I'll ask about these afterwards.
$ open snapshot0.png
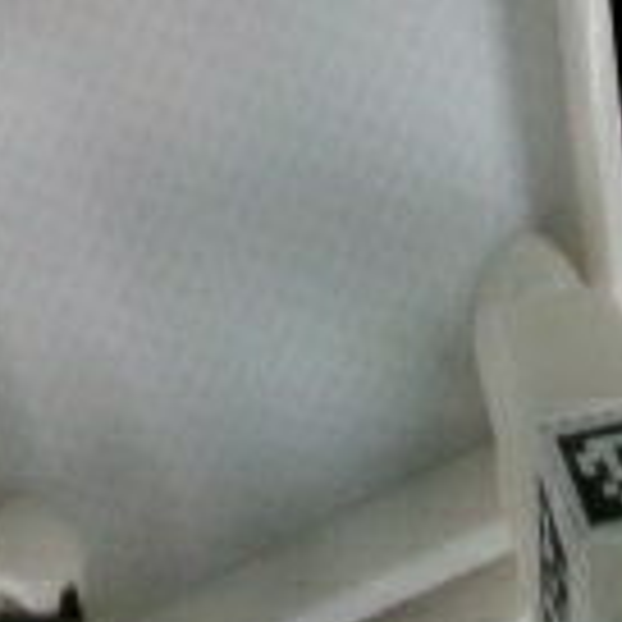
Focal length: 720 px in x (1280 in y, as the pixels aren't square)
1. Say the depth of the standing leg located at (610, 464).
0.145 metres.
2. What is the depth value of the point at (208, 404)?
0.229 metres.
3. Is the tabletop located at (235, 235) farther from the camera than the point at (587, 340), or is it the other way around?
The tabletop located at (235, 235).
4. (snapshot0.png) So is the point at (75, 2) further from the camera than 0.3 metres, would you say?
No.
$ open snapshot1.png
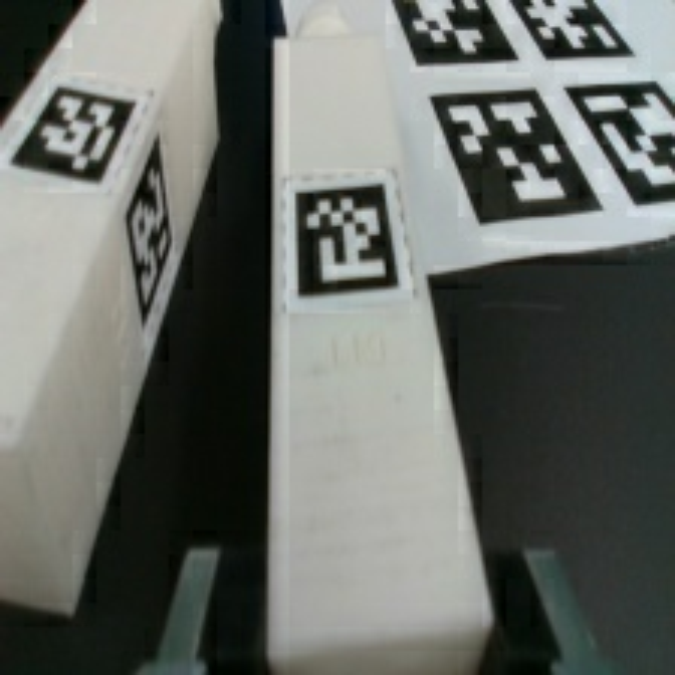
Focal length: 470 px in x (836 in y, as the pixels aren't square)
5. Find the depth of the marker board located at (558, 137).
0.186 metres.
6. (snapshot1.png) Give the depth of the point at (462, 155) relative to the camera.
0.175 metres.
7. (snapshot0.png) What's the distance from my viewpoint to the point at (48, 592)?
0.226 metres.
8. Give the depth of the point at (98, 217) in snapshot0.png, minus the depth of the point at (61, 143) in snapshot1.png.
0.108 metres.
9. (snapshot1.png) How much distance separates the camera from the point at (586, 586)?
0.105 metres.
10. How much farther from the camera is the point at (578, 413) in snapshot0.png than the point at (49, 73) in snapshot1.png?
0.040 metres.
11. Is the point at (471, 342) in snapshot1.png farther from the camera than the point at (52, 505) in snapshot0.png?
No.
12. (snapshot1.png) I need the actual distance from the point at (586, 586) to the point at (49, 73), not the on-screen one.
0.144 metres.
